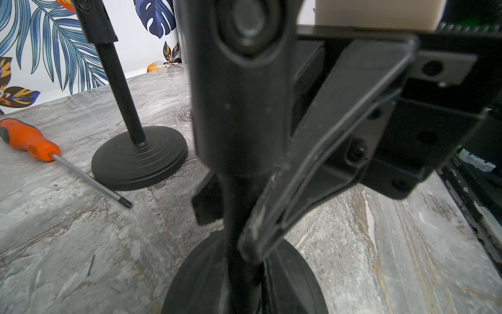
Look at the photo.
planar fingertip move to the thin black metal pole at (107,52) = Left 13 centimetres / up 9 centimetres
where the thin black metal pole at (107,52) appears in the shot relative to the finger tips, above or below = Above
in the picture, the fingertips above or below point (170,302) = Above
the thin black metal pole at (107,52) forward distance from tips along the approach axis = 12 centimetres
